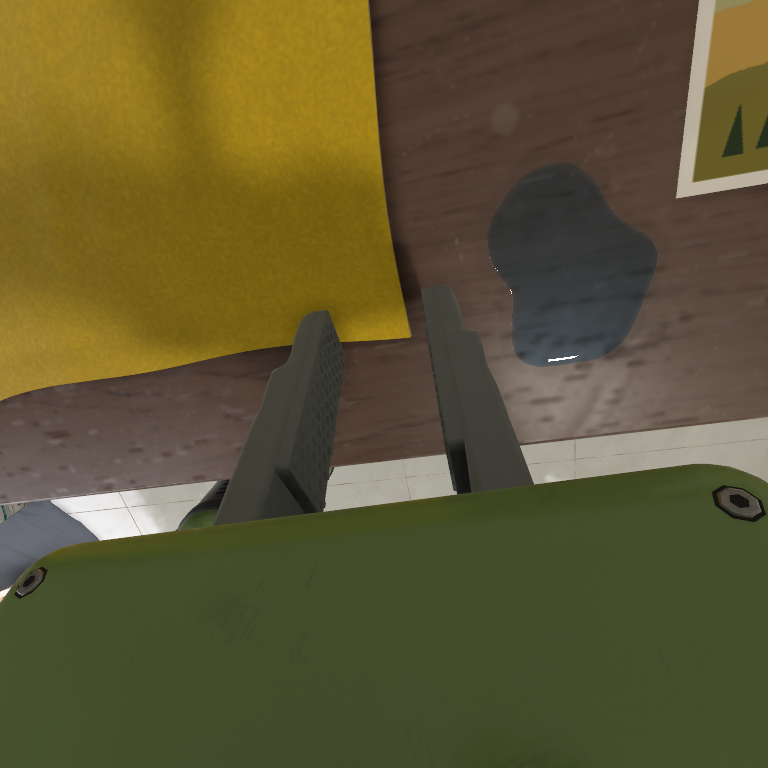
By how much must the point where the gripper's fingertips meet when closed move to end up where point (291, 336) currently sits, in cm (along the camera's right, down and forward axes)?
(-4.1, 0.9, 2.0)

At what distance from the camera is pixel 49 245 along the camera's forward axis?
0.158m

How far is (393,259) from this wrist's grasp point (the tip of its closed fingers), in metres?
0.022

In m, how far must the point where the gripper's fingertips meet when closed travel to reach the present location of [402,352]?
0.030

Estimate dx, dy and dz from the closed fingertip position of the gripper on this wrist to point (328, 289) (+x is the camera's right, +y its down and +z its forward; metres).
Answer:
(-0.023, -0.011, 0.012)

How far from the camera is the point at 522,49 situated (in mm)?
124

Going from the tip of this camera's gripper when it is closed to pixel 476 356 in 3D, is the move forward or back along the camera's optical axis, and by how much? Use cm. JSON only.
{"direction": "back", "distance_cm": 5.5}

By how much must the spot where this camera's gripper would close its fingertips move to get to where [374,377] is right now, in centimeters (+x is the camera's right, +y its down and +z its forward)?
(-0.3, 2.7, 2.9)

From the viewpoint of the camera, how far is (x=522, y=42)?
123 millimetres

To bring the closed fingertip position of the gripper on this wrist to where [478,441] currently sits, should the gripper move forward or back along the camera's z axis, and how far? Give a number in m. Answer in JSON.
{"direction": "back", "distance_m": 0.075}

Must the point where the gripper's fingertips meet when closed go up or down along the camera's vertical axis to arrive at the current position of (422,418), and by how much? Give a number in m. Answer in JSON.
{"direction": "down", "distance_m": 0.048}

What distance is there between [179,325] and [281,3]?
0.128 metres

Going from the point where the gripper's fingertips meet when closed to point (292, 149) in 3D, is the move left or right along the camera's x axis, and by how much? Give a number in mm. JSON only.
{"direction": "left", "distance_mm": 34}

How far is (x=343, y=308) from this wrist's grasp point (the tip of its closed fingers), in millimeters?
22

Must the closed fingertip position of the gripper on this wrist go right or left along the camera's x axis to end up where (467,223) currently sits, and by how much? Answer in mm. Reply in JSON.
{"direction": "right", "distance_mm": 35}

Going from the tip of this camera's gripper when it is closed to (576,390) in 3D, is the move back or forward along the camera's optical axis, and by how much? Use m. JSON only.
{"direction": "forward", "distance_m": 0.023}

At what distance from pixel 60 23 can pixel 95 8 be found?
0.050 ft

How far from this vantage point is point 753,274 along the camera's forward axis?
142 millimetres

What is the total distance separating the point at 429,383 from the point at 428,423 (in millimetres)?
21

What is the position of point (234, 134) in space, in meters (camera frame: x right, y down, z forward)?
(-0.058, -0.096, 0.137)
